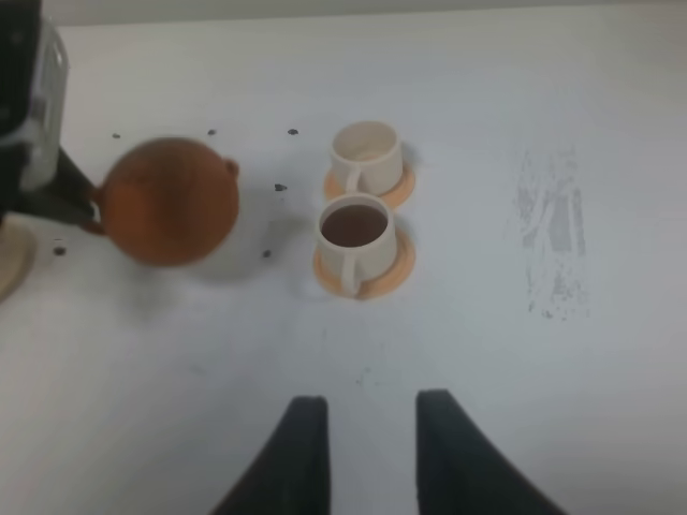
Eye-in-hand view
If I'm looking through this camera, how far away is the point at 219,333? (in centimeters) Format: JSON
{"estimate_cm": 44.3}
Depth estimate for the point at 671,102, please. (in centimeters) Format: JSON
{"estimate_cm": 54.5}
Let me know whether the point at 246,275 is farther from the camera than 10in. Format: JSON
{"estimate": true}
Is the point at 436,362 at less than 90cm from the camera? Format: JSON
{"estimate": true}
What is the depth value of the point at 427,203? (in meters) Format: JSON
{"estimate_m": 0.500}
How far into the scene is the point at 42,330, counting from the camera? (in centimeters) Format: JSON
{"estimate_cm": 46.3}
